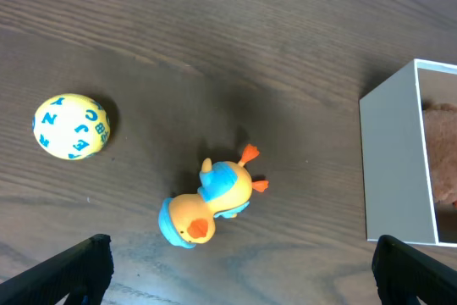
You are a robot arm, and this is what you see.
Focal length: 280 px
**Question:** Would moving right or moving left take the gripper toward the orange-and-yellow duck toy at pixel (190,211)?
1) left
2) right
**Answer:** 1

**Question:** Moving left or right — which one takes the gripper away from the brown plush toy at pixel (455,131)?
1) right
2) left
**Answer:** 2

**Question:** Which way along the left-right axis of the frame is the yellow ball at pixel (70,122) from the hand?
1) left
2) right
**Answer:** 1

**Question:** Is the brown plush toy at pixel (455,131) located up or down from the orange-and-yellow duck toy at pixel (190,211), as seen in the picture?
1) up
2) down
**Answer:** 1

